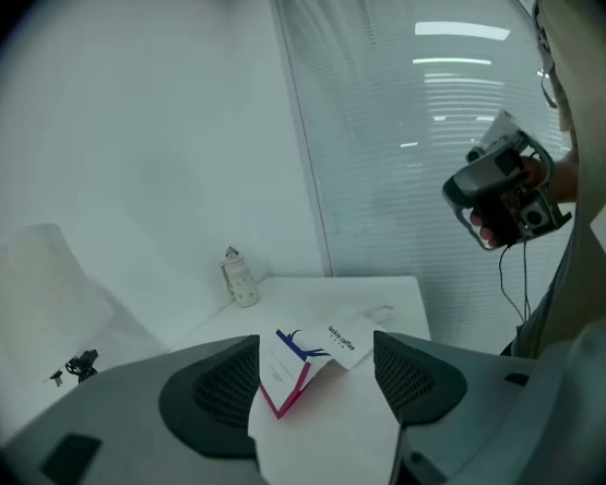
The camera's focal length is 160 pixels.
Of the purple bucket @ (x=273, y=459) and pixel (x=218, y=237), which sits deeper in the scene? I can't see the purple bucket here.
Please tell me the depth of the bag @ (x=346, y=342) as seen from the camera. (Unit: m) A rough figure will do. 0.28 meters.
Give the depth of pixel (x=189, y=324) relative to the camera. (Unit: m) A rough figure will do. 0.43 meters.
